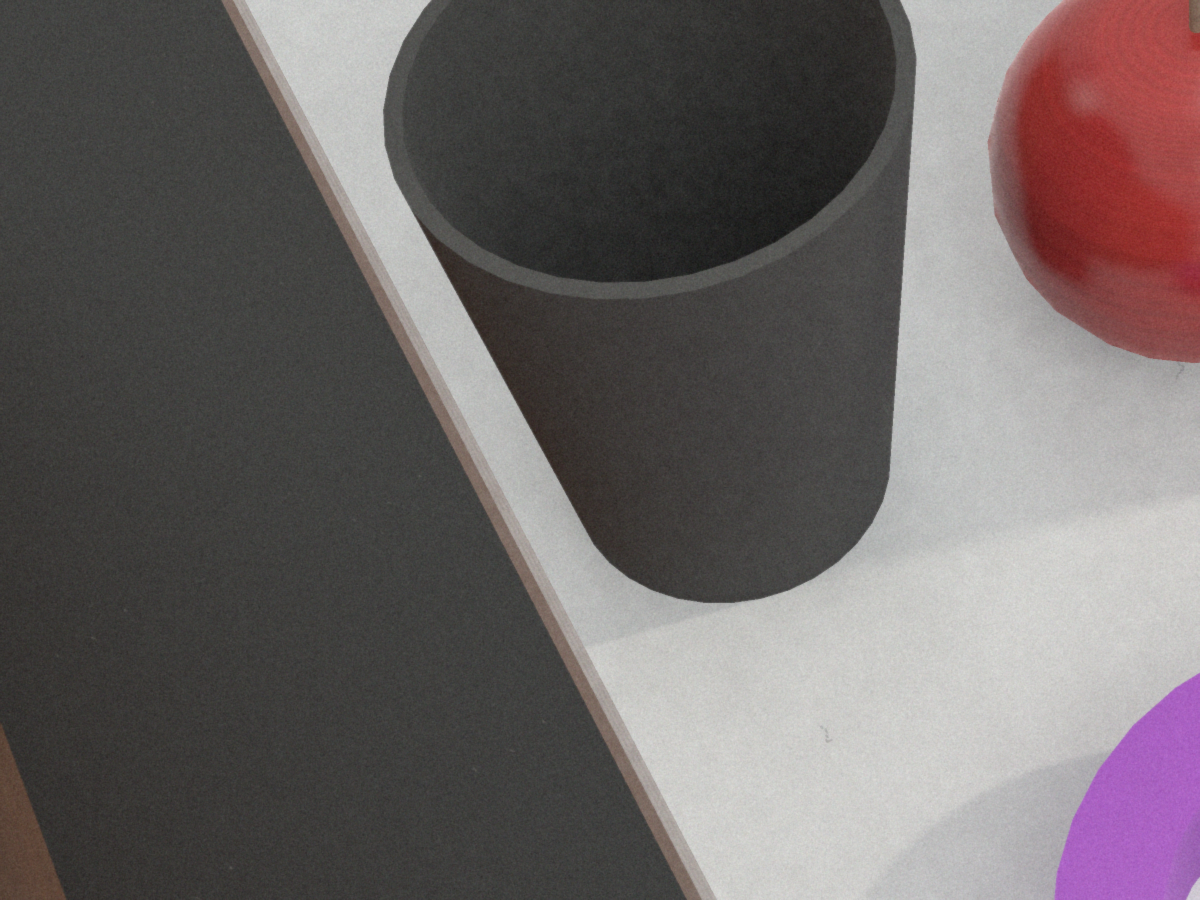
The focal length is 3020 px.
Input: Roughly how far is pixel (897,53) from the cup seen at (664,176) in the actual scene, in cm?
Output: Approximately 7.8 cm.
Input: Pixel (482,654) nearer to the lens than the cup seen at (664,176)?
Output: No.
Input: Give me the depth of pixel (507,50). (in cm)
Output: Approximately 48.7 cm.
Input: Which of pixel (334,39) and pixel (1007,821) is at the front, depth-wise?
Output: Pixel (1007,821).
